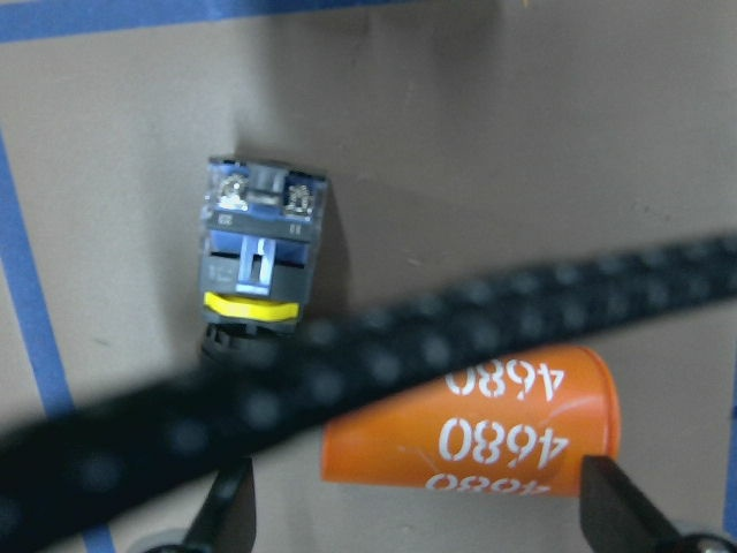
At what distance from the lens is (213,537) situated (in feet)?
0.36

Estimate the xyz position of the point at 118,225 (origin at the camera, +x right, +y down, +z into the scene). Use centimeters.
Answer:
(-7.9, -1.7, 16.6)

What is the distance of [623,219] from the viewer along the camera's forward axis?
0.18 metres

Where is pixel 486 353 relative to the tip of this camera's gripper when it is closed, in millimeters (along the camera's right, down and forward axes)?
(23, -35, 4)

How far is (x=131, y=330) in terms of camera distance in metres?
0.17

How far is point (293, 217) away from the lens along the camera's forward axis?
5.28 inches

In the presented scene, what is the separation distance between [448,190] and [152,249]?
0.313 feet

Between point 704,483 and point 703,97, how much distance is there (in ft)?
0.47

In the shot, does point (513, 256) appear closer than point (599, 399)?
No

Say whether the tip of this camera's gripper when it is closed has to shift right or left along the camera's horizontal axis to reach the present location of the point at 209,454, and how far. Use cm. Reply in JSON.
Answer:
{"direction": "left", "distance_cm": 5.8}

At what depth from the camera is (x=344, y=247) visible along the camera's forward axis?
17.3cm

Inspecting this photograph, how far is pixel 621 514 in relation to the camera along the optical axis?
0.397 feet

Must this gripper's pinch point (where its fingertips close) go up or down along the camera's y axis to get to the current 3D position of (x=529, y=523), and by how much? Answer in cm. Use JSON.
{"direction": "down", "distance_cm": 3.7}

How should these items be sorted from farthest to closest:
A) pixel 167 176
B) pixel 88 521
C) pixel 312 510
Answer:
1. pixel 312 510
2. pixel 167 176
3. pixel 88 521

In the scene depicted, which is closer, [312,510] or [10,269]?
[10,269]

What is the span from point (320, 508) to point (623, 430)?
0.12 m

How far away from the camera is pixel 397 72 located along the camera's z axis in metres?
0.16

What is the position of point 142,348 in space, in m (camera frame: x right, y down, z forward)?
(-0.076, 0.023, 0.176)

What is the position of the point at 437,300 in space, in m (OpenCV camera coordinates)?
(0.022, 0.007, 0.179)

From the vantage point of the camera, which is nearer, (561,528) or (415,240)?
(415,240)

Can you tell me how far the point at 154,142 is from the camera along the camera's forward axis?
0.16m

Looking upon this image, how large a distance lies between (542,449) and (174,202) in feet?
0.43

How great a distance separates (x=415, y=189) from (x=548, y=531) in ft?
0.47

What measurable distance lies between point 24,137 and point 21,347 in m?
0.07

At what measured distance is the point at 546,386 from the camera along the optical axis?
148 mm

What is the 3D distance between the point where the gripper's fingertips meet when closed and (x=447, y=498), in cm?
4.9

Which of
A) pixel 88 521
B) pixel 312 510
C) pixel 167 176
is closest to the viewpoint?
pixel 88 521
